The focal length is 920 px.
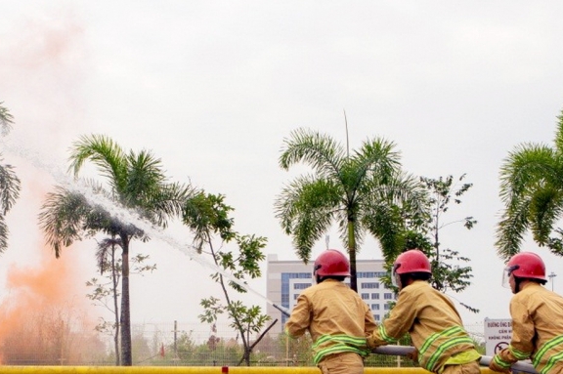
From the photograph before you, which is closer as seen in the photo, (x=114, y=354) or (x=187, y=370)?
(x=187, y=370)

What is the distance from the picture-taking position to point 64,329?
2813cm

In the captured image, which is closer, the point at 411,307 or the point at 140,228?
the point at 411,307

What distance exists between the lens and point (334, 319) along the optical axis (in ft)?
23.3

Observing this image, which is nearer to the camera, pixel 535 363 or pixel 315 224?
pixel 535 363

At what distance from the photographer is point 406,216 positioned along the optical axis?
19843 millimetres

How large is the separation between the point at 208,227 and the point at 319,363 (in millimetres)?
12889

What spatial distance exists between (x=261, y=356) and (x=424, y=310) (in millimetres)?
18668

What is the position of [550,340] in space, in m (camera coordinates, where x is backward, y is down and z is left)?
(-6.91, 1.13, -1.97)

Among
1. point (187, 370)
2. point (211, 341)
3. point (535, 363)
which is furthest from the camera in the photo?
point (211, 341)

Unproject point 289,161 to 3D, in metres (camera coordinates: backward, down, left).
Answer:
(-19.66, -0.53, -0.16)

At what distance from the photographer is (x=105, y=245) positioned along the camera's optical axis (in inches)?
951

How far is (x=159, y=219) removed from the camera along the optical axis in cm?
1961

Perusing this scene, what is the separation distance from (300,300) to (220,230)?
41.9 feet

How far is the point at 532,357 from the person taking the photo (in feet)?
23.1

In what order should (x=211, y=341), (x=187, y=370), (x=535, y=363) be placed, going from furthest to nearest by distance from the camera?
1. (x=211, y=341)
2. (x=187, y=370)
3. (x=535, y=363)

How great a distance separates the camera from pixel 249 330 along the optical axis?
20953 mm

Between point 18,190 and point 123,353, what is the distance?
163 inches

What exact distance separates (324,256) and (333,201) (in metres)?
11.7

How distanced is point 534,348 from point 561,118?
1383cm

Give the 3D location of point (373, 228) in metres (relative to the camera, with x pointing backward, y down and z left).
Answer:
(-19.20, 0.85, -1.89)

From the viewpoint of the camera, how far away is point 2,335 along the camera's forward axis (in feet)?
94.0

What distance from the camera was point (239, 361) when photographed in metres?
24.6
